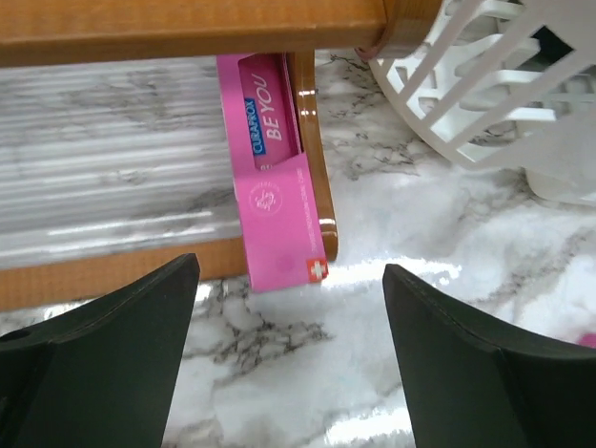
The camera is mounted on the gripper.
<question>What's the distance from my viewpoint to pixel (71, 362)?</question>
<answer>2.9 in</answer>
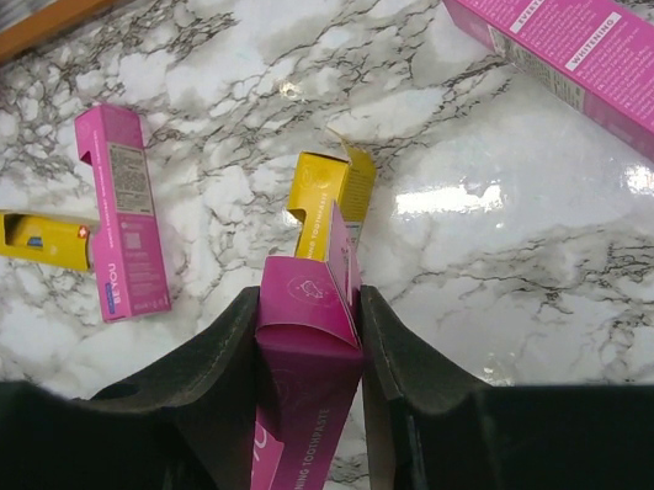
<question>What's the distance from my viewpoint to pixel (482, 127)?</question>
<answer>9.9 in</answer>
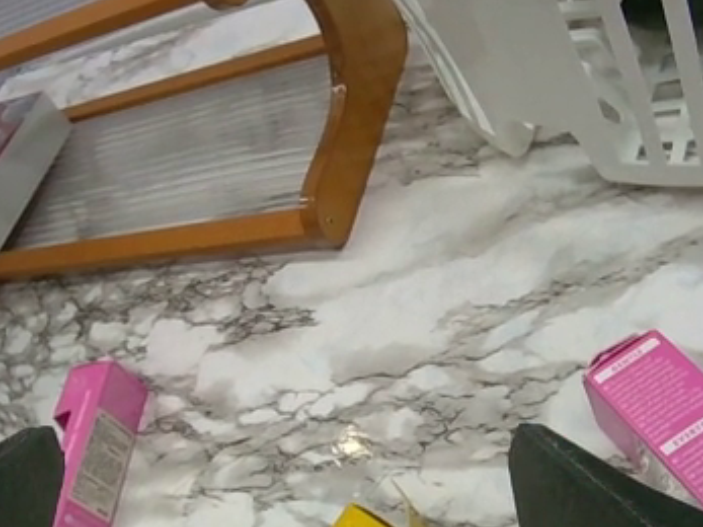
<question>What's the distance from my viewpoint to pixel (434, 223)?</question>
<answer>17.4 in</answer>
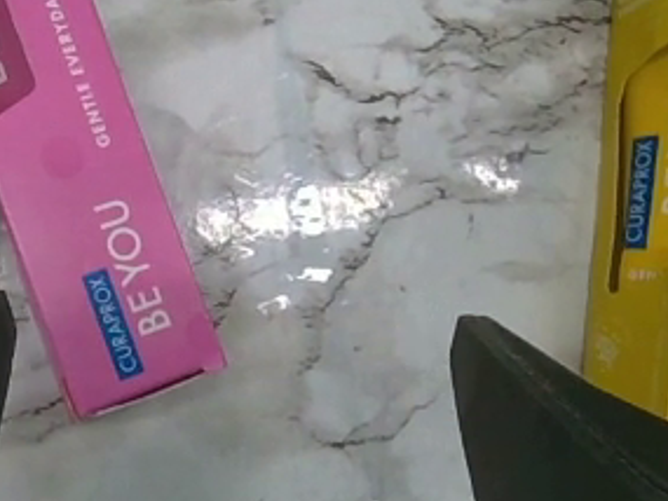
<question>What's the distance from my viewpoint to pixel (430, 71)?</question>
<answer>9.9 in</answer>
